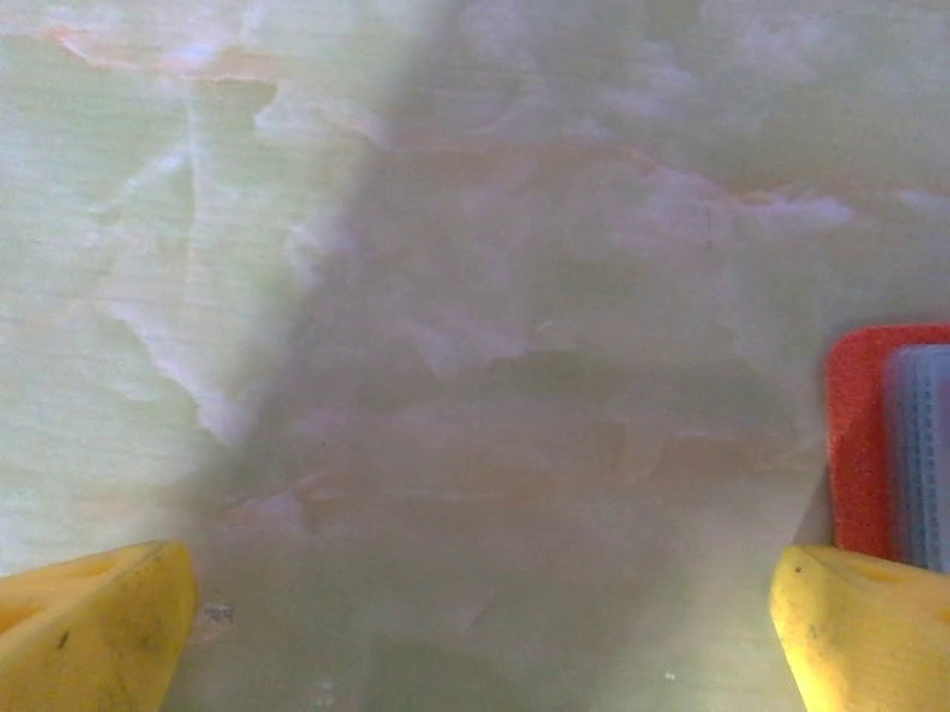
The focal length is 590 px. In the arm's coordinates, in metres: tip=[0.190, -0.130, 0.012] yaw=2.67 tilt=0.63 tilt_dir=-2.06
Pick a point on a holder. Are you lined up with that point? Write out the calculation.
Holder: pixel (876, 438)
Spot straight below the gripper: (481, 535)
Error right in the picture ≈ 0.065 m
Error up in the picture ≈ 0.016 m
Picture right, in the arm's axes = (cos(yaw), sin(yaw)) = (cos(2.67), sin(2.67)) = (-0.891, 0.454)
Picture up, in the arm's axes = (-sin(yaw), cos(yaw)) = (-0.454, -0.891)
Move = error right · picture right + error up · picture up = 0.065 · (-0.891, 0.454) + 0.016 · (-0.454, -0.891) = (-0.065, 0.015) m
Target = tip + move = (0.190, -0.130) + (-0.065, 0.015) = (0.125, -0.115) m
Distance to move = √((-0.065)² + 0.015²) = 0.067 m
Lined up (within 0.02 m)? 0.067 ≥ 0.02, so no
